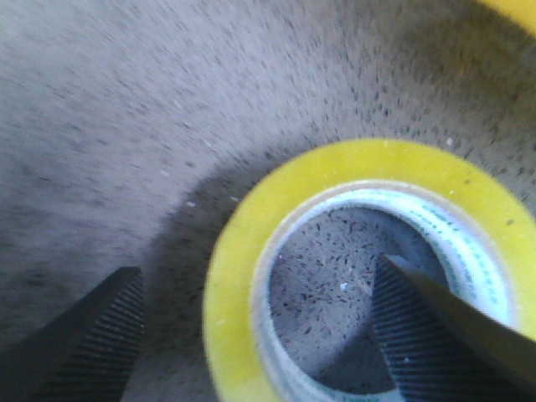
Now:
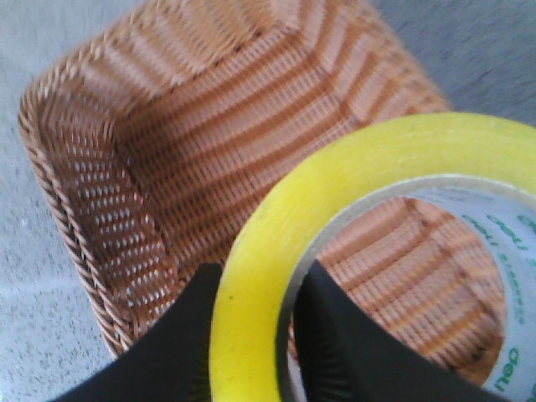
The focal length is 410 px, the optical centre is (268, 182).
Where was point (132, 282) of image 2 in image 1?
out of view
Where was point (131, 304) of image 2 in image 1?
out of view
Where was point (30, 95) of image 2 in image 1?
out of view
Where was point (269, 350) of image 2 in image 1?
moved
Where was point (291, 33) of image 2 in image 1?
out of view
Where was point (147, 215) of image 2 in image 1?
out of view
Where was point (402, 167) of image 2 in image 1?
moved
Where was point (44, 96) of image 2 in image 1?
out of view
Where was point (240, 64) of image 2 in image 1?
out of view
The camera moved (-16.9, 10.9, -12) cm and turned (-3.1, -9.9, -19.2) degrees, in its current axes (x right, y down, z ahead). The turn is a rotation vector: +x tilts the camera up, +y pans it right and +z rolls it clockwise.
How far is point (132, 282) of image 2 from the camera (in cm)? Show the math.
In image 1: out of view, so can't triangulate
Depth by eye: about 28.9 cm
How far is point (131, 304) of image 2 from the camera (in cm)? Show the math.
In image 1: out of view, so can't triangulate
Depth by eye: about 27.9 cm
